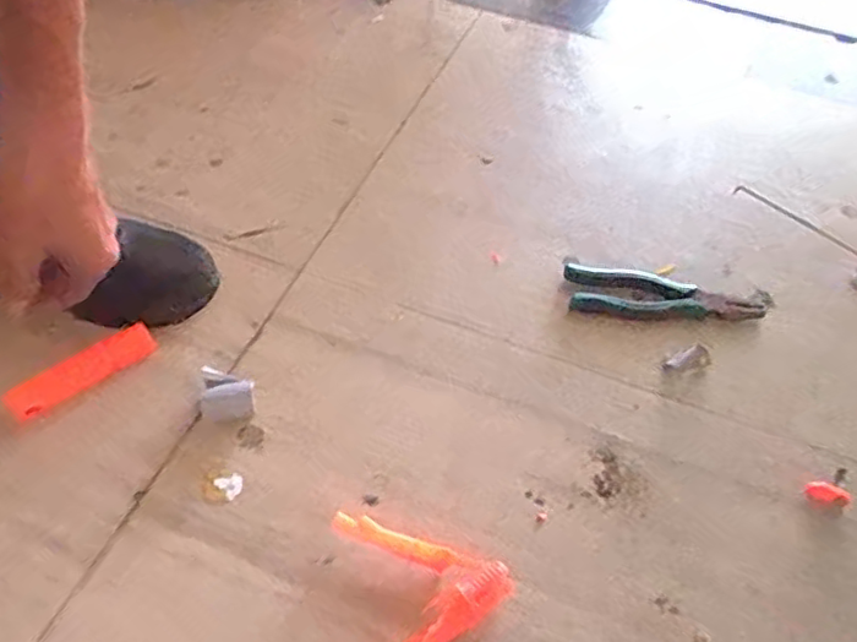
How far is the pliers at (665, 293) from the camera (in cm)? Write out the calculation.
Edge pixels: (566, 281), (767, 307)
Actual size across the line of sight ≈ 20.0 cm
Apparent size = √((767 − 566)² + (307 − 281)²) = 203 px
Focal length ≈ 730 px
Distance from the camera = focal length × actual size / apparent size = 730 × 20.0 / 203 = 71.9 cm
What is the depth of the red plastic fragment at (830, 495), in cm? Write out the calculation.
Edge pixels: (803, 488), (851, 500)
Actual size across the line of sight ≈ 4.0 cm
Apparent size = √((851 − 803)² + (500 − 488)²) = 49 px
Distance from the camera = focal length × actual size / apparent size = 730 × 4.0 / 49 = 59.6 cm
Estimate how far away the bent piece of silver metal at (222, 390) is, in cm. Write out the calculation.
Edge pixels: (198, 399), (254, 399)
Actual size across the line of sight ≈ 4.6 cm
Apparent size = 254 − 198 = 56 px
Distance from the camera = focal length × actual size / apparent size = 730 × 4.6 / 56 = 60.0 cm
